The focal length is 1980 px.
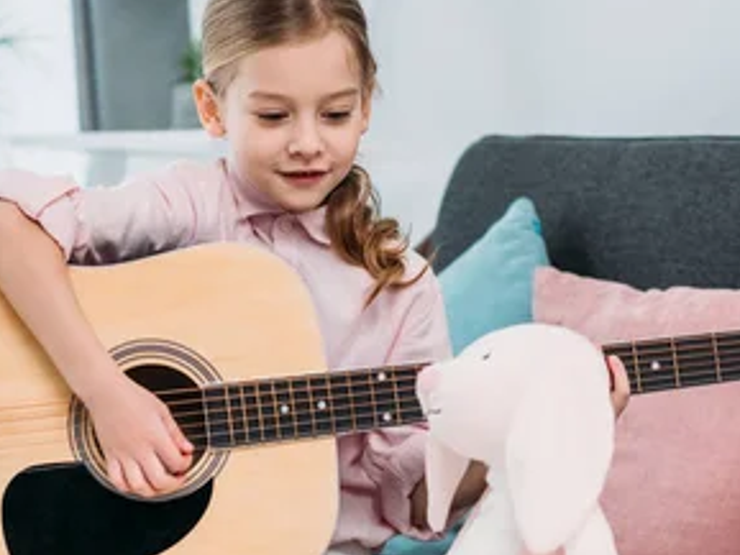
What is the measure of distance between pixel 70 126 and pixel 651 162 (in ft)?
5.99

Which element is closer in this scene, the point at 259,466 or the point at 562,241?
the point at 259,466

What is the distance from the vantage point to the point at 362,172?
2042 mm

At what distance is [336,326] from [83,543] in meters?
0.36

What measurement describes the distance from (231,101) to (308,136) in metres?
0.11

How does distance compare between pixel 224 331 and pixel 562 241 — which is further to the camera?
pixel 562 241

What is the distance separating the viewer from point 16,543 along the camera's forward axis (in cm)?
183

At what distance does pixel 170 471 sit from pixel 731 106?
1194mm

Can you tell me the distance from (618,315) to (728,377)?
0.54 meters

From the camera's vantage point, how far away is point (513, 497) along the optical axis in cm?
154

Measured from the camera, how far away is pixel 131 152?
10.7 feet

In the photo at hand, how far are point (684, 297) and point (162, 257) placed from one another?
64cm

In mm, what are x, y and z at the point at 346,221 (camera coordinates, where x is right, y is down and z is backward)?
(-24, -57, -2022)

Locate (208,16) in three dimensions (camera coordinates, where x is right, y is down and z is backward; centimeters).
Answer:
(-16, -26, -201)

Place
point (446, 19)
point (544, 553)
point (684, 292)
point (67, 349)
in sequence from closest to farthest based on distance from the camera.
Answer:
point (544, 553) < point (67, 349) < point (684, 292) < point (446, 19)

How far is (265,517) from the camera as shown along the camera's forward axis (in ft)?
6.05

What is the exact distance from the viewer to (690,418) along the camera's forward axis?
2121mm

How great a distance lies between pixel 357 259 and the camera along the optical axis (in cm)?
203

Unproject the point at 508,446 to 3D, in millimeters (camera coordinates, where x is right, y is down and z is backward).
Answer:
(108, 132, -1555)

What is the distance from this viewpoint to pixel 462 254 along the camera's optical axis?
266 cm

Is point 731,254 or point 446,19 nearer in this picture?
point 731,254

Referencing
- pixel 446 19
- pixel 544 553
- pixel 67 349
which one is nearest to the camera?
pixel 544 553

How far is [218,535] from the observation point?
1837mm
